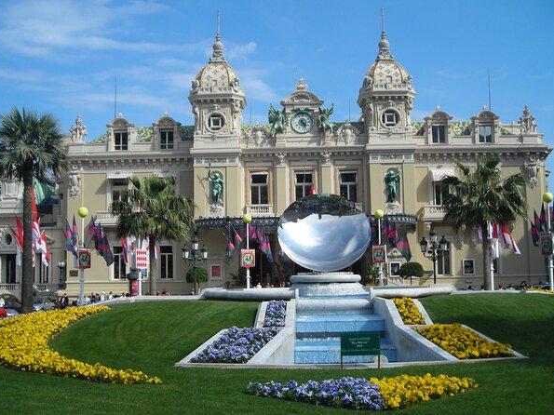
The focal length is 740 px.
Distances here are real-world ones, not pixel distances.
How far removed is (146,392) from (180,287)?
4082 centimetres

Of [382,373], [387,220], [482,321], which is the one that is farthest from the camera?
[387,220]

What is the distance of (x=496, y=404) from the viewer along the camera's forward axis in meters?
12.8

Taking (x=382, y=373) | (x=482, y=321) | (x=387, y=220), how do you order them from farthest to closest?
(x=387, y=220), (x=482, y=321), (x=382, y=373)

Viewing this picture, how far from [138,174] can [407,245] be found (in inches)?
867

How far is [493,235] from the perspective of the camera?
134 ft

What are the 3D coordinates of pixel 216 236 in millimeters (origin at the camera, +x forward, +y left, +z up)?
(54636, 4492, -2177)

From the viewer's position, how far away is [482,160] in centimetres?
5477

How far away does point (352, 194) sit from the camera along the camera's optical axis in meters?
55.3

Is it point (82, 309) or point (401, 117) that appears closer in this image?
point (82, 309)

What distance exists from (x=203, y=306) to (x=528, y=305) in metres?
12.6

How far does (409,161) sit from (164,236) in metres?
19.4

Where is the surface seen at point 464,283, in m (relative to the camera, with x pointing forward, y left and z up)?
(54.10, -13.80, -5.60)

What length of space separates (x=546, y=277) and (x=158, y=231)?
1158 inches

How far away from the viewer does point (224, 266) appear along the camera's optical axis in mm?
54224

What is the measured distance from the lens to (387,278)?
2073 inches

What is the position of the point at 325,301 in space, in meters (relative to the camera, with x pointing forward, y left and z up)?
(28.52, -1.88, -3.63)

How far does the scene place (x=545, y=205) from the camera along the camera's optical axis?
37.5 metres

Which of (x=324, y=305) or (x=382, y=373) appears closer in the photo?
(x=382, y=373)

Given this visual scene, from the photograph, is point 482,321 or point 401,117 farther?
point 401,117

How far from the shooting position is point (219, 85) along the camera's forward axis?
2189 inches

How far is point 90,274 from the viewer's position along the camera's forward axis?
55439 mm

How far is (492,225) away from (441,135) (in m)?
15.8
